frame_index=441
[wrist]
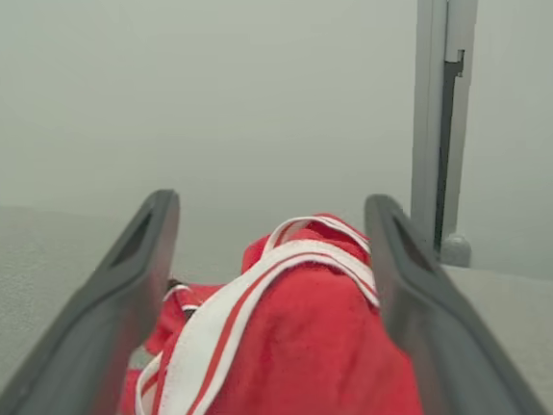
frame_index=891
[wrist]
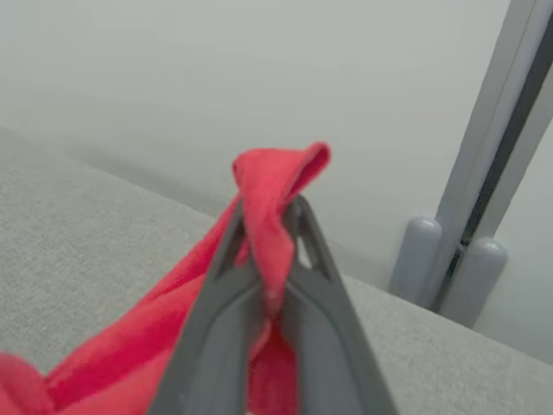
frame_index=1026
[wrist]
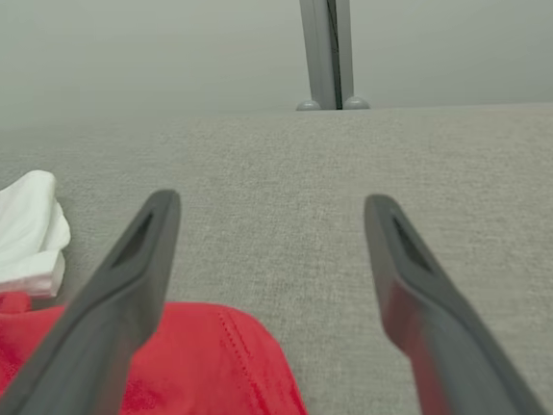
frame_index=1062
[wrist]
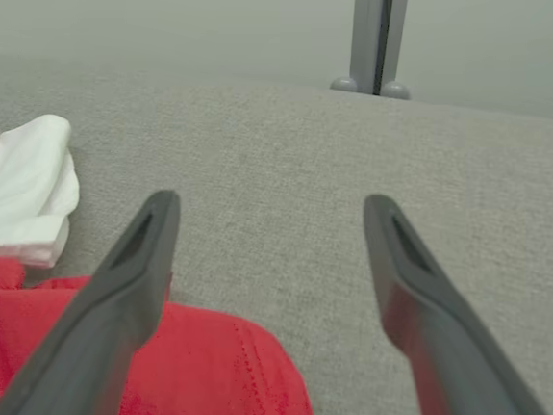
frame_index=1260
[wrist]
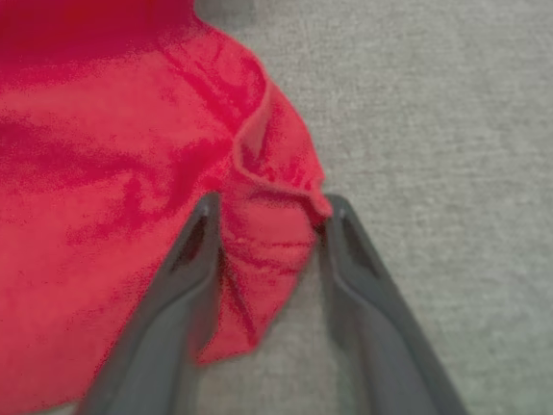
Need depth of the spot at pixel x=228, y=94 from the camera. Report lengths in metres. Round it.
0.11 metres

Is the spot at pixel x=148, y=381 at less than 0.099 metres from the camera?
yes

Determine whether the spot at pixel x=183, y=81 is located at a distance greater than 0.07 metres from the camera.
yes

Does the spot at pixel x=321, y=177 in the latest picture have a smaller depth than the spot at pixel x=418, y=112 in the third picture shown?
yes

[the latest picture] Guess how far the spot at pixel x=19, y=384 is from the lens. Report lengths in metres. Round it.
0.08 metres

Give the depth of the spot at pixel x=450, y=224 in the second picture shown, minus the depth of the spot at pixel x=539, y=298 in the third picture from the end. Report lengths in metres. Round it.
0.32 metres

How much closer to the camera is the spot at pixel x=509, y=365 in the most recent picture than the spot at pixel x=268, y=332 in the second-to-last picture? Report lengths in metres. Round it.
0.09 metres

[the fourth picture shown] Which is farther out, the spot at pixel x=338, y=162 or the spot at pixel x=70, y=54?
the spot at pixel x=70, y=54

